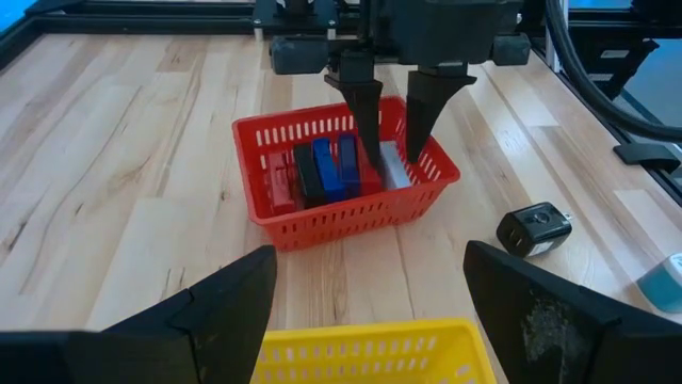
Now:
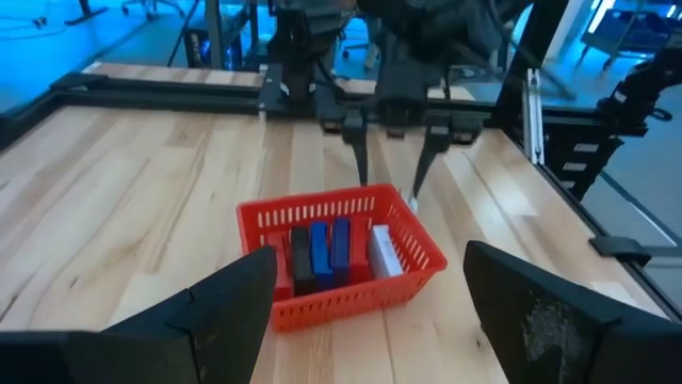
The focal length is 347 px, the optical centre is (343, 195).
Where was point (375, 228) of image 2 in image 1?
[382, 145]
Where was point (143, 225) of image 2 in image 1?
[142, 151]
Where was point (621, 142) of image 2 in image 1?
[656, 45]
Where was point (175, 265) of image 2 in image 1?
[179, 188]
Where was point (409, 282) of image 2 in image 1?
[421, 194]
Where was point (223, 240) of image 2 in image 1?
[226, 162]
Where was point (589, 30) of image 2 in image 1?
out of view
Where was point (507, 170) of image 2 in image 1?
[527, 82]
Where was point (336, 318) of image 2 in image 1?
[347, 232]
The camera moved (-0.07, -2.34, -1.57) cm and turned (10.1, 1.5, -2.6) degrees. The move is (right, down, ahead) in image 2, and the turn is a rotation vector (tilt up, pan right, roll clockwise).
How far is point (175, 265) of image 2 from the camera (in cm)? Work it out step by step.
Same point in image 1: (179, 188)
Lens distortion: small
With the camera's turn undone = (179, 188) rotated by (-10.1, -1.5, 2.6) degrees = (165, 242)
Parallax in y = 242 - 265 = -23 px
Pixels from centre = 242 - 195 = 47 px
Depth = (focal length × move down - pixels from centre × move ahead) / parallax = (347 × (-2.34) - 47 × (-1.57)) / (-23) = (-811.98 - (-73.79)) / (-23) = -738.19 / (-23) = 32.1 cm
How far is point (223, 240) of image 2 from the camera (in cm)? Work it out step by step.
Same point in image 1: (226, 162)
Lens distortion: small
With the camera's turn undone = (226, 162) rotated by (-10.1, -1.5, 2.6) degrees = (216, 218)
Parallax in y = 218 - 240 = -22 px
Pixels from centre = 218 - 195 = 23 px
Depth = (focal length × move down - pixels from centre × move ahead) / parallax = (347 × (-2.34) - 23 × (-1.57)) / (-22) = (-811.98 - (-36.11)) / (-22) = -775.87 / (-22) = 35.3 cm
